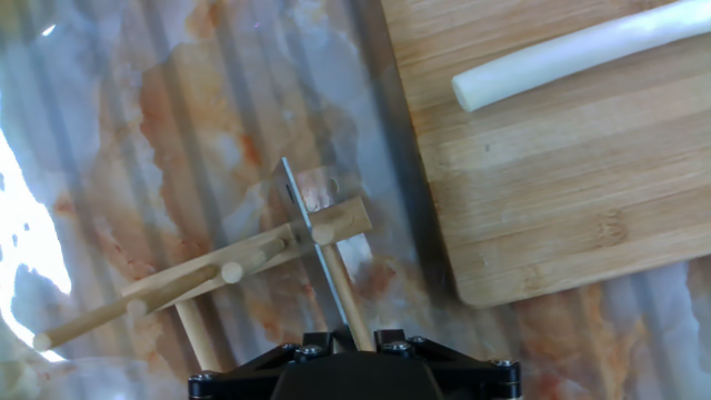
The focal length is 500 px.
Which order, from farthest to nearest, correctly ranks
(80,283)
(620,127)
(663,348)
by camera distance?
(80,283), (663,348), (620,127)

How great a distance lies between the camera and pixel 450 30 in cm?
28.3

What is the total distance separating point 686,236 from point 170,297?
277 millimetres

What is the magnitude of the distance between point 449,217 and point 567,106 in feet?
0.294

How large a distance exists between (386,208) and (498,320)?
98 mm

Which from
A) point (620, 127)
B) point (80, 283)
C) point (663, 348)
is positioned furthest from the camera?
point (80, 283)

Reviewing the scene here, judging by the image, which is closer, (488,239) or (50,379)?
(488,239)

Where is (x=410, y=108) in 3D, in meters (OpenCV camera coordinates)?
(0.029, -0.057, 0.288)

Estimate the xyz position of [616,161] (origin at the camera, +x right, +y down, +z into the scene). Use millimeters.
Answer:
(143, -25, 282)

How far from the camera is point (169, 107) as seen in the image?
0.315 metres

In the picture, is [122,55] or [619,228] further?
[122,55]

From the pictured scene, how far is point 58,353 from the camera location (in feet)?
1.096

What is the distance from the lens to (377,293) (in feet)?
1.033

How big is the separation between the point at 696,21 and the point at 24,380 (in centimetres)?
45.9

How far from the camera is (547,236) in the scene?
288 millimetres

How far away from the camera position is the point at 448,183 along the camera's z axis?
29.0 centimetres

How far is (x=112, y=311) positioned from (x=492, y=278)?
21.0cm

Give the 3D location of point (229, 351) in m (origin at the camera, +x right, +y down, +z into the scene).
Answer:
(-0.084, 0.092, 0.322)

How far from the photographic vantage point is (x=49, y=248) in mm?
328

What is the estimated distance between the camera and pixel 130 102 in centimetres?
31.7

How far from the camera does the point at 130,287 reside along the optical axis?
1.067 feet

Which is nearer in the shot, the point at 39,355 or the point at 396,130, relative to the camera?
the point at 396,130

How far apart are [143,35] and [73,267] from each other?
15.6cm
